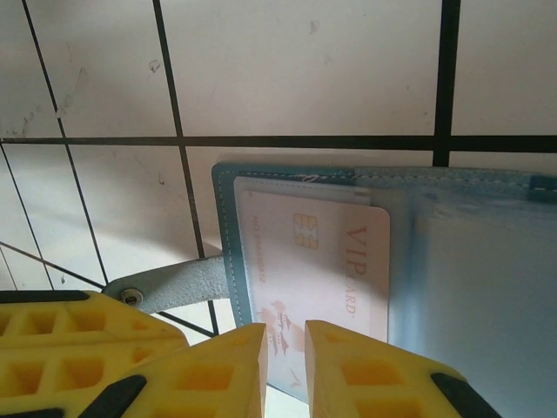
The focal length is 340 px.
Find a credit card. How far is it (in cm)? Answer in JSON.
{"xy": [313, 252], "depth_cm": 11.2}
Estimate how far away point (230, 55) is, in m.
0.115
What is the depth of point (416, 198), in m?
0.093
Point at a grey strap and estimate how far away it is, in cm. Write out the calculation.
Position in the image: (166, 288)
Edge pixels: (161, 267), (169, 308)
Size in pixels = √((169 − 161)² + (308 − 267)²) = 42 px
Real size ≈ 1.9 cm
Depth = focal length × real size / size in pixels = 340 × 1.9 / 42 = 15.4 cm
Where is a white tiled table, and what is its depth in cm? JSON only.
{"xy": [305, 70], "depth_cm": 10.2}
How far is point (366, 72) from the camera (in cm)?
9.3
